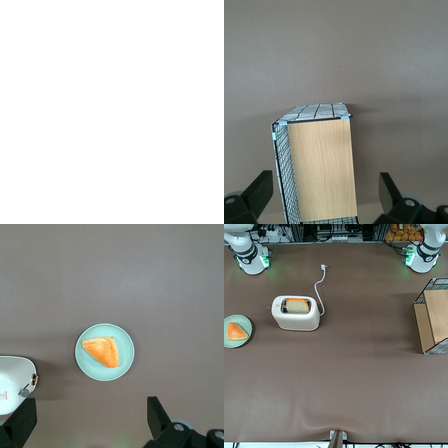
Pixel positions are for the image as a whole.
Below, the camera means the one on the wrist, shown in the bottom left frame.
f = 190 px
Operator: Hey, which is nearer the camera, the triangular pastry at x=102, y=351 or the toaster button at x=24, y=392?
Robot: toaster button
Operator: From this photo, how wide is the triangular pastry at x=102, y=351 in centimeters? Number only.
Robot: 10
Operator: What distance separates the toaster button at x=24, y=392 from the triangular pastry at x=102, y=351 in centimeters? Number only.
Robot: 26
